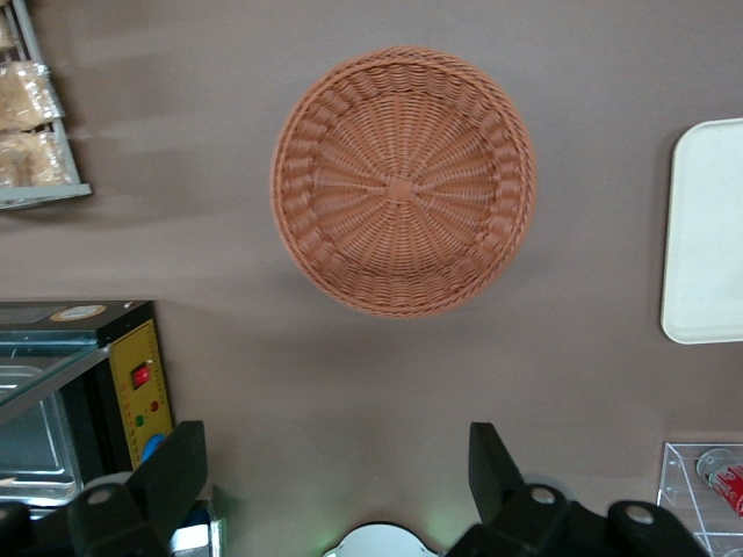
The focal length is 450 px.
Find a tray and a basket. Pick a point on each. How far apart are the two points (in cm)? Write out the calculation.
Tray: pixel (708, 232), depth ≈ 53.4 cm
Basket: pixel (402, 183), depth ≈ 53.9 cm
Difference in the image plane ≈ 37.1 cm
Depth difference = 53.9 - 53.4 = 0.5 cm
Total distance = sqrt(difference in the image plane^2 + depth difference^2) = sqrt(37.1^2 + 0.5^2) = 37.1 cm
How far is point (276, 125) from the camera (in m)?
0.543
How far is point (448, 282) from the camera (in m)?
0.543
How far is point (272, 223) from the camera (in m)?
0.576
